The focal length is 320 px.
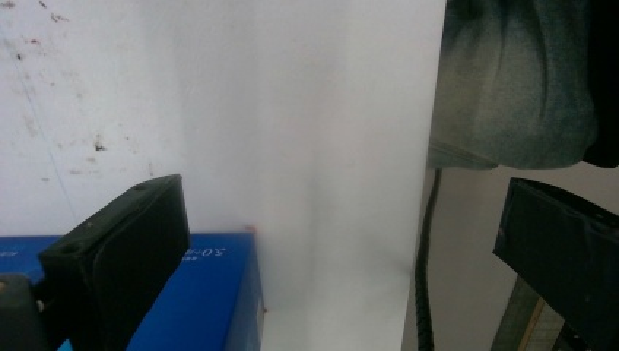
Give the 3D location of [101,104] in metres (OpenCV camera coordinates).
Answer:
(-0.154, -0.053, 0.232)

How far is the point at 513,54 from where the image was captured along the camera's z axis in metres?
0.318

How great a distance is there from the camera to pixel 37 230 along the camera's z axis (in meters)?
0.275

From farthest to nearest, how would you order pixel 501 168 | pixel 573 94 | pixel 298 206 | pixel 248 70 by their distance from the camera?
1. pixel 501 168
2. pixel 573 94
3. pixel 298 206
4. pixel 248 70

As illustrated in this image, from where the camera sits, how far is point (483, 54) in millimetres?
326

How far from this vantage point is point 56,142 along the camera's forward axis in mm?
244

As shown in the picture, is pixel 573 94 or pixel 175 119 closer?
pixel 175 119

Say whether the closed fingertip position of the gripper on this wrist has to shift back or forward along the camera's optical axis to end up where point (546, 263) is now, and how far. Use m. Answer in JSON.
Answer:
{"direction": "back", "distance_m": 0.036}

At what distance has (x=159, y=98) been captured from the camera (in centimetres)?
23.1

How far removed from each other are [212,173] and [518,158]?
33.9 centimetres

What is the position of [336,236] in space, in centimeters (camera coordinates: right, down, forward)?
(2.3, 5.3, 28.0)

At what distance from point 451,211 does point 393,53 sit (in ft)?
2.840

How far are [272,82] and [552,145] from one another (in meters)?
0.319

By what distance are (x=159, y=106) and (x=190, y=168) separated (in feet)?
0.172

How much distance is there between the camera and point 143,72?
224mm

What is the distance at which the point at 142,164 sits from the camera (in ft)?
0.825

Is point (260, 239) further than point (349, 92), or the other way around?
point (260, 239)

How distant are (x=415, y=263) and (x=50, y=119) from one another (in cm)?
32.4

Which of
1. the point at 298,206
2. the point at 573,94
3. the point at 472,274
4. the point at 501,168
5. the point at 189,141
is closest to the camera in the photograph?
the point at 189,141

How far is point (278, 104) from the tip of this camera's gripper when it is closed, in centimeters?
13.8

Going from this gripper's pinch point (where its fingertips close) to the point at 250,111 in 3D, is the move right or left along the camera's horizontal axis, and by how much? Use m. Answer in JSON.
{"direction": "left", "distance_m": 0.054}

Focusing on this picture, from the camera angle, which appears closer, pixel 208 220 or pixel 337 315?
pixel 208 220

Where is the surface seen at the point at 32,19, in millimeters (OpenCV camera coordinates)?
(-184, -104, 210)

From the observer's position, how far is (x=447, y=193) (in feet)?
3.119

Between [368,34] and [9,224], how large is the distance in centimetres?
33.5

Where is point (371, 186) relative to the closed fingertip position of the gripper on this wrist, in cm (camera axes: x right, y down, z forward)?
(4.1, 0.1, 14.8)

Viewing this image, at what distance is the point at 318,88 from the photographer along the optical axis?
0.230 metres
